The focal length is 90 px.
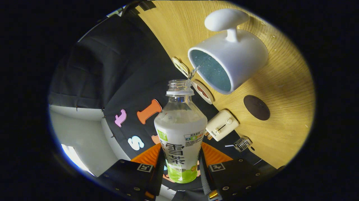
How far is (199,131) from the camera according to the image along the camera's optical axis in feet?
0.289

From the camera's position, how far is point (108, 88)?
3.392 feet

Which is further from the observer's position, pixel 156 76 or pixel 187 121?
pixel 156 76

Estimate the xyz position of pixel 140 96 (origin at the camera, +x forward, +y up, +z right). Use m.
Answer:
(0.950, 0.102, -0.454)

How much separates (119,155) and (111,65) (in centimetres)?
214.3

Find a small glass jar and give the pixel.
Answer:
(242, 144)

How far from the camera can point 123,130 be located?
38.70 inches

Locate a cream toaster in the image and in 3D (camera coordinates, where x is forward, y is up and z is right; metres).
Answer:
(222,124), at (0.408, -0.117, 0.198)

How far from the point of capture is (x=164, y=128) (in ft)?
0.272

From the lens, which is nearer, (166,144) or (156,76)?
(166,144)

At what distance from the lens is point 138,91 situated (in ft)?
3.179

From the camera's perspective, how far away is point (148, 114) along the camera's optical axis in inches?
34.81

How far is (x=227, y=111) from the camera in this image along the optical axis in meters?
0.427

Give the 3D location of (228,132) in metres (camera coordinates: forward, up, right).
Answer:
(0.395, -0.164, 0.230)

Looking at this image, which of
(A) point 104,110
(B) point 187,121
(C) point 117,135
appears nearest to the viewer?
(B) point 187,121

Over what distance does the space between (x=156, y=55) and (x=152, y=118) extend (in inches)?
34.25

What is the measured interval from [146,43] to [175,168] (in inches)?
50.07

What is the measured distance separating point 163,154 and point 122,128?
119.4 cm

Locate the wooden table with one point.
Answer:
(283, 84)

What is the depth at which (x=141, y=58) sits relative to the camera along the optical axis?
3.263ft
